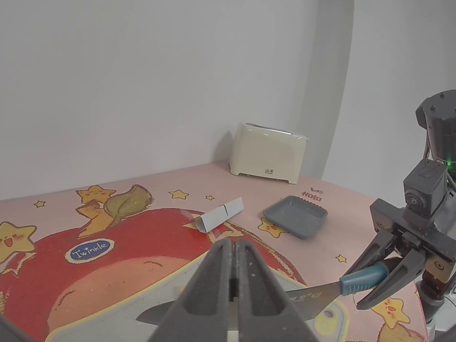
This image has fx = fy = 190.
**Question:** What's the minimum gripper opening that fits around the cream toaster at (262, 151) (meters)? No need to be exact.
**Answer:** approximately 0.16 meters

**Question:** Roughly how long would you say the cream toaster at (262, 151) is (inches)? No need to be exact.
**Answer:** approximately 9 inches

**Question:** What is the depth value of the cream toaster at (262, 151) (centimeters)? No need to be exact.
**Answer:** approximately 60 centimeters

